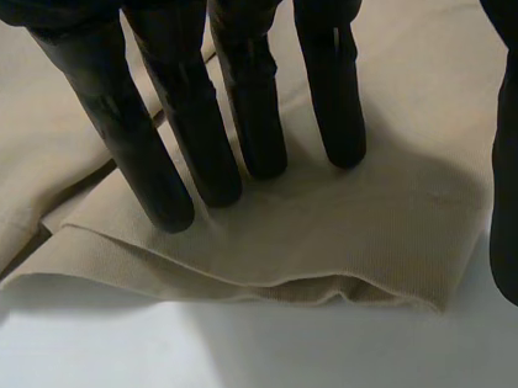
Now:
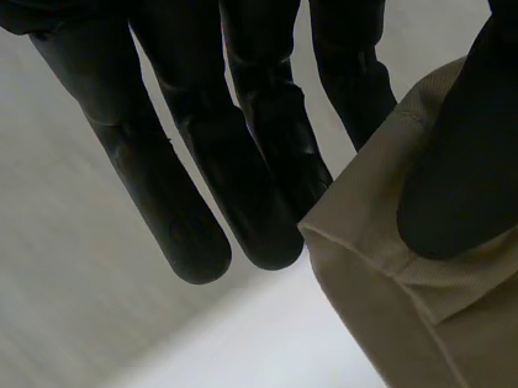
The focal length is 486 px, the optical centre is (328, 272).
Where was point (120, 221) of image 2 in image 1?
out of view
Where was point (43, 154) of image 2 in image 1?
out of view
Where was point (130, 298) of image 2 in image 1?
out of view
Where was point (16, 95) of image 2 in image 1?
out of view
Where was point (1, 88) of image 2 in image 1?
out of view
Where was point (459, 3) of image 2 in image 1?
out of view
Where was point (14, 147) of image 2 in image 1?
out of view
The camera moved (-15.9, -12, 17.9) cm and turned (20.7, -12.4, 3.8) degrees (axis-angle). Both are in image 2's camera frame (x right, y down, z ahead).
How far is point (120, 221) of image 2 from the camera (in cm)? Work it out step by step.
Match in image 1: out of view, so can't triangulate
Depth by eye ≈ 56.2 cm
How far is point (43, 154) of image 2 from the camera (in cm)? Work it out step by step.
Match in image 1: out of view, so can't triangulate
Depth by eye ≈ 52.2 cm
